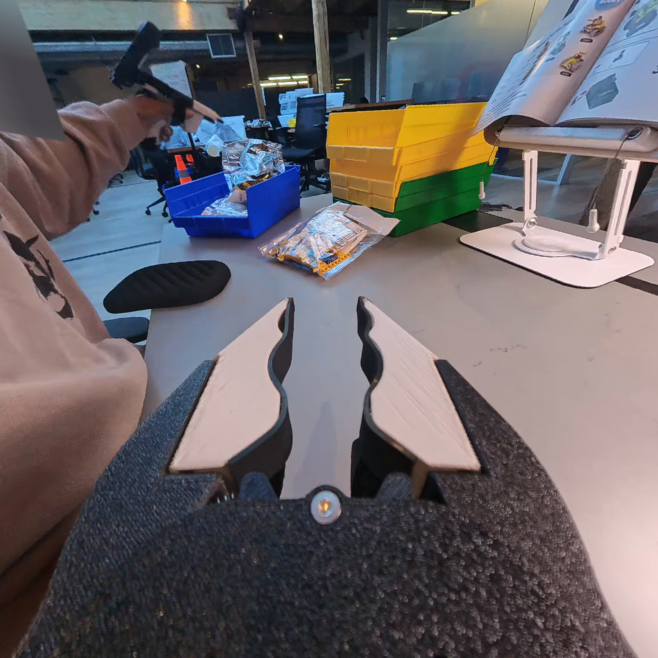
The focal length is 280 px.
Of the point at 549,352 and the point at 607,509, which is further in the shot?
the point at 549,352

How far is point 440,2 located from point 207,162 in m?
4.778

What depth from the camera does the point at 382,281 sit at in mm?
416

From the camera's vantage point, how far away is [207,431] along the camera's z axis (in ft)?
0.228

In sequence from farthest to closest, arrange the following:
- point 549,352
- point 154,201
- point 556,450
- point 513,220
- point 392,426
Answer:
point 154,201 > point 513,220 > point 549,352 > point 556,450 > point 392,426

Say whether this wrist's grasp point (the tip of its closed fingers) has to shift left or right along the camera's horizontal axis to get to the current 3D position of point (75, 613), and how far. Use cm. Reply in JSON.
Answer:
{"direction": "left", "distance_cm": 3.9}

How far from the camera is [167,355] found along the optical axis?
1.049ft

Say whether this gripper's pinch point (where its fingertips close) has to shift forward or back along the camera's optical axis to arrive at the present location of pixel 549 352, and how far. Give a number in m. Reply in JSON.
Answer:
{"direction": "forward", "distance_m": 0.122}

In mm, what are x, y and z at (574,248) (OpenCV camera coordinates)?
(380, -124, 428)

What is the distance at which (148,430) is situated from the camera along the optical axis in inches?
2.75

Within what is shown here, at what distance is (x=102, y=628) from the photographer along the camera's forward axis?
0.038 m

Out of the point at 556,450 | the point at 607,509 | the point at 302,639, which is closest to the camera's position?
the point at 302,639

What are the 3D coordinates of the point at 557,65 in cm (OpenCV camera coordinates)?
(27.9, -32.1, 33.6)

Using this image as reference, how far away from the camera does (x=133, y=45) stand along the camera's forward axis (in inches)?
20.21

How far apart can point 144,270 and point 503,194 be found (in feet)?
12.621

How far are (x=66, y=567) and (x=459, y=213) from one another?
71.7cm

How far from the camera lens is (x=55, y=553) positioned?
174mm

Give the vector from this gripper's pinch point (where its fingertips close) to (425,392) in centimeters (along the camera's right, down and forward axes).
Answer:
(2.8, 3.3, -7.1)

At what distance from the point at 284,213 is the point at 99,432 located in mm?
630

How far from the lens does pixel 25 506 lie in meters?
0.168

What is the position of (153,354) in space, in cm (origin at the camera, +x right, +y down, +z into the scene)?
(-20.4, 3.0, 32.2)

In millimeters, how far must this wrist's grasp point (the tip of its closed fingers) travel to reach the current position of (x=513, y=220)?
609

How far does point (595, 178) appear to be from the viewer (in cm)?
335.3

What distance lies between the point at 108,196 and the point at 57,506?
6231mm

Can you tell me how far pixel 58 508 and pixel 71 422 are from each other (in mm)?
54

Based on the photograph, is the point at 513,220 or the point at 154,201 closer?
the point at 513,220

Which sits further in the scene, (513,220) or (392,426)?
(513,220)
